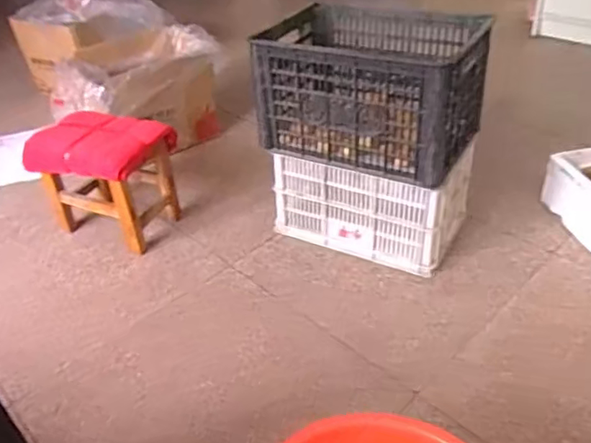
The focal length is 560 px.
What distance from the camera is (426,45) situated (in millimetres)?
1433

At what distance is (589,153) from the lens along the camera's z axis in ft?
5.469

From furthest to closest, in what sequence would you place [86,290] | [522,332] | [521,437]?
[86,290] > [522,332] > [521,437]

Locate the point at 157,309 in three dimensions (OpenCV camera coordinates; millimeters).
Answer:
(-345, 220, 1374)

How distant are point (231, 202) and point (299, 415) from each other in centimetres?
81.0

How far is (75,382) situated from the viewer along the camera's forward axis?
1206 mm

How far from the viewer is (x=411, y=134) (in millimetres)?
1222

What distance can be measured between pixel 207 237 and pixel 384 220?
0.519m

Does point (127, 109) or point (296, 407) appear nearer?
point (296, 407)

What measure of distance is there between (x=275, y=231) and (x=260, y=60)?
1.663ft

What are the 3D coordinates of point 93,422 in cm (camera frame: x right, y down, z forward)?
(-40.8, 40.7, 110.9)

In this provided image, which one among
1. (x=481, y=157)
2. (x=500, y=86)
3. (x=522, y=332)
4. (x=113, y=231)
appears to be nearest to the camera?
(x=522, y=332)

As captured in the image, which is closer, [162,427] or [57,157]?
[162,427]

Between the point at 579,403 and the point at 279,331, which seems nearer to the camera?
the point at 579,403

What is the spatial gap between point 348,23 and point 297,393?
3.222ft

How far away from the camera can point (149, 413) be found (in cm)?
111.6

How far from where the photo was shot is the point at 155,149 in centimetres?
149.2

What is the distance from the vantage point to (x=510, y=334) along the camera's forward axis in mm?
1264

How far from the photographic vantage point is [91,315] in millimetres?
1387

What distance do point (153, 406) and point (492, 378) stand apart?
27.85 inches

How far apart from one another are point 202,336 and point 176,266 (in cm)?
30.0

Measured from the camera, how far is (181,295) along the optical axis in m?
1.406

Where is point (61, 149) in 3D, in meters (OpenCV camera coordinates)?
(-0.655, -0.200, 1.544)
